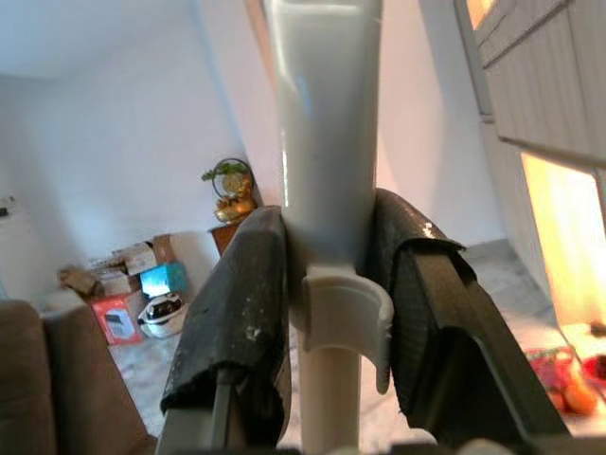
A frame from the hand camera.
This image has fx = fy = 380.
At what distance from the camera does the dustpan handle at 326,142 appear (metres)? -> Estimated at 0.08 m.
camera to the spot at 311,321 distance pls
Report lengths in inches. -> Looks like 3 in.
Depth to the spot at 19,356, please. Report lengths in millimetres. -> Looks like 800 mm.
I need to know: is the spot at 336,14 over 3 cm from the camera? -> Yes.
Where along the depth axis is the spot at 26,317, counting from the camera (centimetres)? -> About 83 cm from the camera.
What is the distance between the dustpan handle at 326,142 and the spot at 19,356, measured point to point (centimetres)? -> 99 cm or so.
